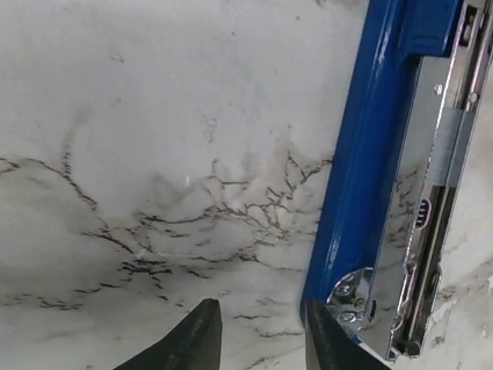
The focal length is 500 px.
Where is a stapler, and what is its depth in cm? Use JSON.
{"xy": [436, 8], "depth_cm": 13.9}
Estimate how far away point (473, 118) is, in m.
0.15
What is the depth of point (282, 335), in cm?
18.6
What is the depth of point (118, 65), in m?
0.13
